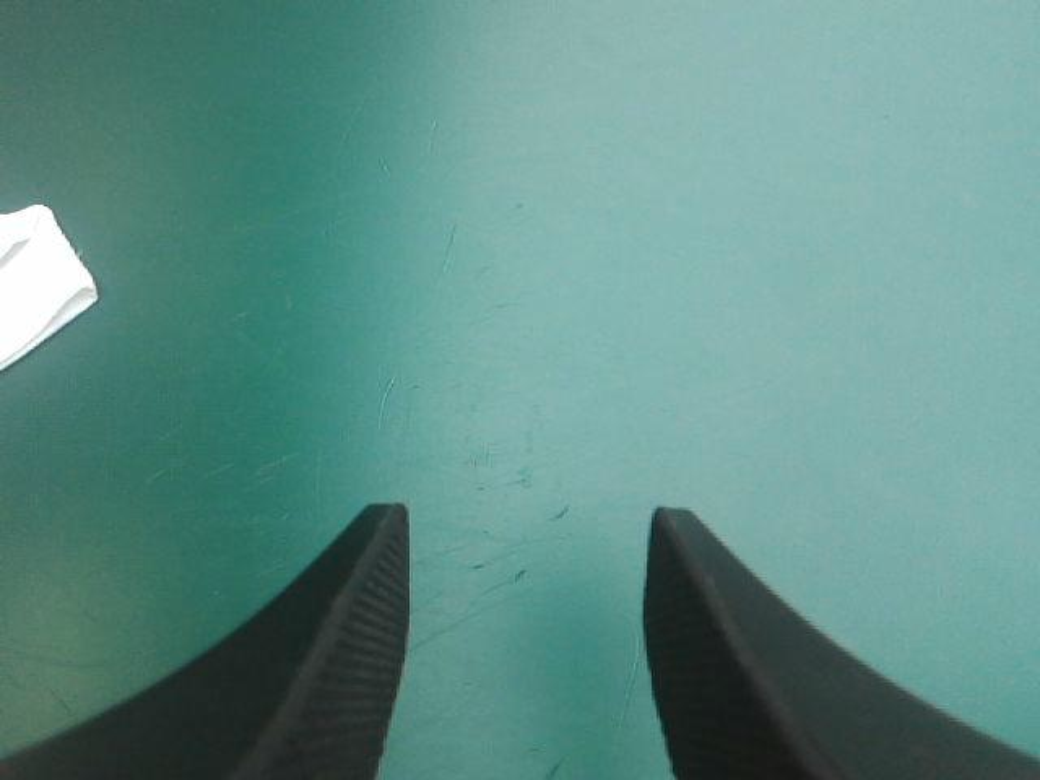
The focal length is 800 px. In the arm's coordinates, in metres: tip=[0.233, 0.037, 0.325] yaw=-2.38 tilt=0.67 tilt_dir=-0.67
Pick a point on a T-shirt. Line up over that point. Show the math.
T-shirt: at (38, 301)
Where the gripper would land: (573, 588)
Offset right in the picture ≈ -0.264 m
Offset up in the picture ≈ 0.132 m
Picture right, in the arm's axes = (cos(yaw), sin(yaw)) = (cos(-2.38), sin(-2.38)) = (-0.724, -0.690)
Picture up, in the arm's axes = (-sin(yaw), cos(yaw)) = (0.690, -0.724)
Move = offset right * picture right + offset up * picture up = -0.264 * (-0.724, -0.690) + 0.132 * (0.690, -0.724) = (0.282, 0.087) m
Goal = tip + move = (0.233, 0.037) + (0.282, 0.087) = (0.515, 0.124) m
Distance to move = sqrt(0.282^2 + 0.087^2) = 0.295 m
Lined up before moving (within 0.02 m)? 0.295 >= 0.02, so no
